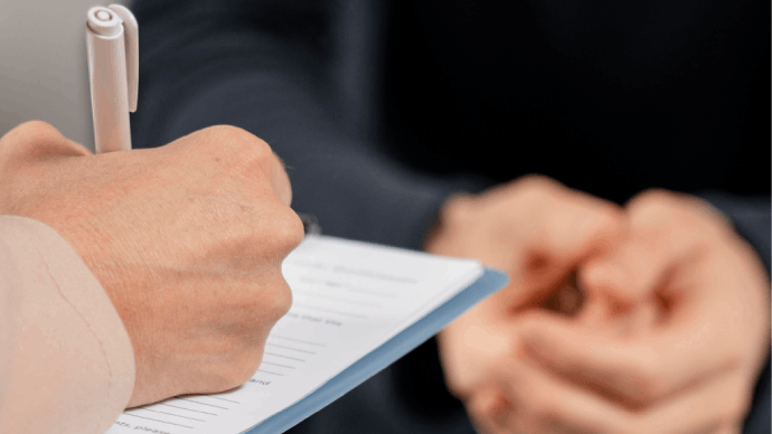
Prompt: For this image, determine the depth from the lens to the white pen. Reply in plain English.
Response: Somewhere near 0.337 metres.

